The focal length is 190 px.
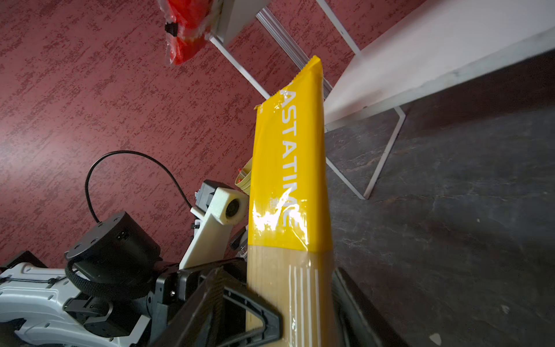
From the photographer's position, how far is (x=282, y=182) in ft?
0.52

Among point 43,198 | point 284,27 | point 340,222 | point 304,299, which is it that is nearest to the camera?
point 304,299

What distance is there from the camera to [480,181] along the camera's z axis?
23.1 cm

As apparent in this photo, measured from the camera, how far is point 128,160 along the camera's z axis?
574 millimetres

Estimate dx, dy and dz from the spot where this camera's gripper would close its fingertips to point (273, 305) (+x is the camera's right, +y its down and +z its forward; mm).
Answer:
(0, 47, 54)

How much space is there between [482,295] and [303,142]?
20.8cm

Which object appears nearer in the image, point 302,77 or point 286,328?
point 286,328

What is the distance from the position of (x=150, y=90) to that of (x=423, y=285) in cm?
73.7

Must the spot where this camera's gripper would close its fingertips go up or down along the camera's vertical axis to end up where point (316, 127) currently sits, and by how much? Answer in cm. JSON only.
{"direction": "up", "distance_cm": 7.8}

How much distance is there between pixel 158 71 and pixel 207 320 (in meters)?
0.70

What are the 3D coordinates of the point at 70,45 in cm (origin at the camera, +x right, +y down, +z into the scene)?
(-54.7, -31.0, 52.4)

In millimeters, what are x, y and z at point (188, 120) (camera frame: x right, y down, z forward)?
(-275, -143, 625)

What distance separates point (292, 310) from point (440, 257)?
18.9 cm

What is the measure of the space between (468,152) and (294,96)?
270 millimetres

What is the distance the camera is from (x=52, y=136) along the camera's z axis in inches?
20.36

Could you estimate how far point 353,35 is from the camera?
1.812 feet

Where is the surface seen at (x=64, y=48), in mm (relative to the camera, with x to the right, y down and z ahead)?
(-560, -300, 520)

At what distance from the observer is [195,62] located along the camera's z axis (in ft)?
2.06

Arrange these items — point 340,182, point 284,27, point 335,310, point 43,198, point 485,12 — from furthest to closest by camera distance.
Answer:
point 284,27 > point 43,198 > point 340,182 > point 485,12 > point 335,310

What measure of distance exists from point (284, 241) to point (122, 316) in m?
0.20

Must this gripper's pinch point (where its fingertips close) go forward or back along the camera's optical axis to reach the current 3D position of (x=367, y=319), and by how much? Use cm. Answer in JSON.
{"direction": "back", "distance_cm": 2.9}

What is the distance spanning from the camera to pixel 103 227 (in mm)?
204

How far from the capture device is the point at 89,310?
20.7 cm

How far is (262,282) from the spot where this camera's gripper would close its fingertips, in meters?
0.07

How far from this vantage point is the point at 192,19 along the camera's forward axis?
0.577 ft

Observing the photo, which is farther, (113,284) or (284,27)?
(284,27)
